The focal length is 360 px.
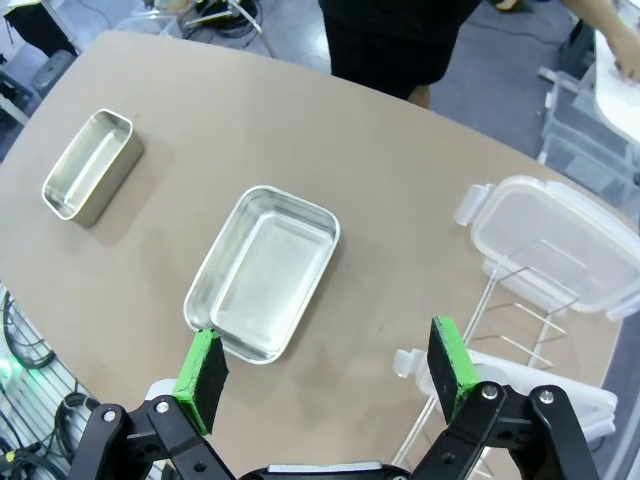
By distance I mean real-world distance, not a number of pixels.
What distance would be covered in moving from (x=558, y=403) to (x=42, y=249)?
27.60 inches

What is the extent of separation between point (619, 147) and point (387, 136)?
159.2 cm

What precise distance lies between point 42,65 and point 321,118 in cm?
215.9

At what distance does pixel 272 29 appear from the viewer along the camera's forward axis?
1767mm

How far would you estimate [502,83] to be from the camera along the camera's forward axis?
1481mm

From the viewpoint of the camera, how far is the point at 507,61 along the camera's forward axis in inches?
59.82

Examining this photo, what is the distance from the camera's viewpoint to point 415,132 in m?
0.48

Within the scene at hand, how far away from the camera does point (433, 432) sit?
0.36 meters

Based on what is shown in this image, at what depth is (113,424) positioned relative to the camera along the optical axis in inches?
3.07

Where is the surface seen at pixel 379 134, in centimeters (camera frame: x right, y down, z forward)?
(8.2, -15.8, 48.3)

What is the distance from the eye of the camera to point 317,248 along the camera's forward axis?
0.44 meters

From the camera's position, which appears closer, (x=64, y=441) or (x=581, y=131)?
(x=64, y=441)

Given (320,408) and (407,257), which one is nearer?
(320,408)

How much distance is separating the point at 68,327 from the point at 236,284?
29.4 cm

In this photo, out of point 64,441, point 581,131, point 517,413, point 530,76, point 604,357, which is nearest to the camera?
point 517,413

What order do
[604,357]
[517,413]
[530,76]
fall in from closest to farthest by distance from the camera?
[517,413], [604,357], [530,76]

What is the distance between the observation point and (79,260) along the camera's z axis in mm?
489

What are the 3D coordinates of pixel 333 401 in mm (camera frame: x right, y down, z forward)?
(15, 172, 388)

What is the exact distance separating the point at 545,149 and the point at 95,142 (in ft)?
4.94

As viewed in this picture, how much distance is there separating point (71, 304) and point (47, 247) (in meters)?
0.13

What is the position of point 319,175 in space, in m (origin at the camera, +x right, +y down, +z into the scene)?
(-0.001, -0.097, 0.475)

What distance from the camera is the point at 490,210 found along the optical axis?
330 mm

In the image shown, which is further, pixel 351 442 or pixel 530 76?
pixel 530 76
